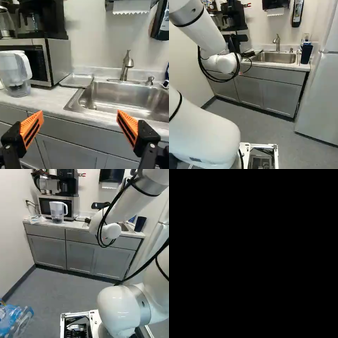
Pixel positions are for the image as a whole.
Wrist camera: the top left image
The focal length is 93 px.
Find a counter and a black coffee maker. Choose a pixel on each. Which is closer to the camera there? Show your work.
Counter: at (50, 103), depth ~ 50.3 cm
Black coffee maker: at (42, 16), depth ~ 62.0 cm
Comparison: 50.3 < 62.0
Closer: counter
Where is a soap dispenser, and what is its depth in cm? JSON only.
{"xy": [168, 15], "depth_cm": 53.7}
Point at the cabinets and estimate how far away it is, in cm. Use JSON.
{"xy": [71, 154], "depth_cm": 55.7}
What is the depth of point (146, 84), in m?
0.719
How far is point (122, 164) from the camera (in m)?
0.478
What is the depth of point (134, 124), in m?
0.132
